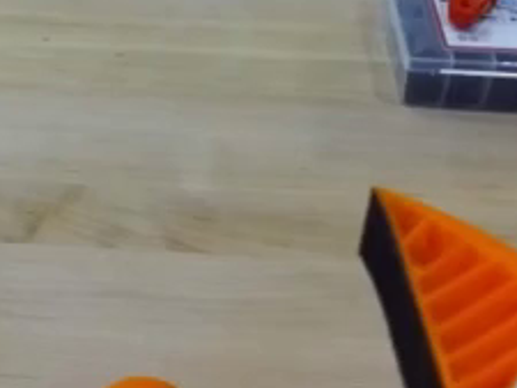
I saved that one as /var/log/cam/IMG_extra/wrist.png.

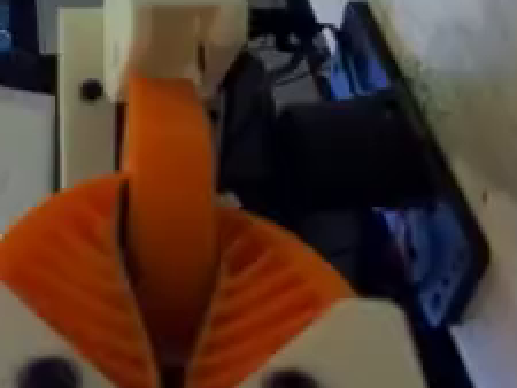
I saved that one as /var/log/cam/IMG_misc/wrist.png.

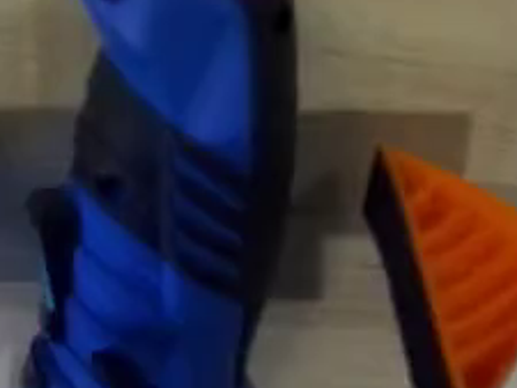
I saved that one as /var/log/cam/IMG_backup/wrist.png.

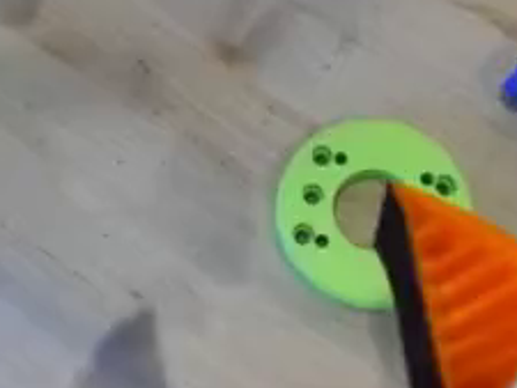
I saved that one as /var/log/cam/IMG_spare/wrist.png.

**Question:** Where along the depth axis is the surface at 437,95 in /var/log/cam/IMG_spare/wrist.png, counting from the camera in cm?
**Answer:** about 43.3 cm

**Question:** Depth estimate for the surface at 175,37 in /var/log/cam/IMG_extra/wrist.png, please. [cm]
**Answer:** about 56.6 cm

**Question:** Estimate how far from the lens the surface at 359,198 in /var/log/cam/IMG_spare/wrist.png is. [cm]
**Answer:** about 41.7 cm

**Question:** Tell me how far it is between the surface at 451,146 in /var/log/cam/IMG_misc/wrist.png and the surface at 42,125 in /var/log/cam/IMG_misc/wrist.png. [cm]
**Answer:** about 22.1 cm

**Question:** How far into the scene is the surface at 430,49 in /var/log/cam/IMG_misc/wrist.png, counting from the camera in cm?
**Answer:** about 44.7 cm

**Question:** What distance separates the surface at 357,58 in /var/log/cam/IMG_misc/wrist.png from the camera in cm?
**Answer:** about 52.6 cm

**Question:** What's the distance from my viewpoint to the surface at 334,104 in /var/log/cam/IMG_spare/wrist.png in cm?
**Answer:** about 42.9 cm

